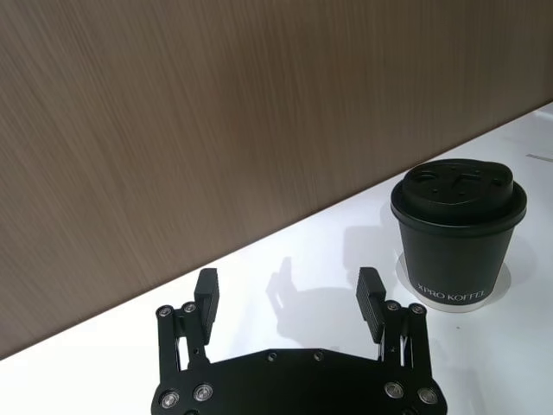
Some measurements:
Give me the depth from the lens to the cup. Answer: I'd estimate 0.214 m.
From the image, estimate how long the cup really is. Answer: Somewhere around 0.119 m.
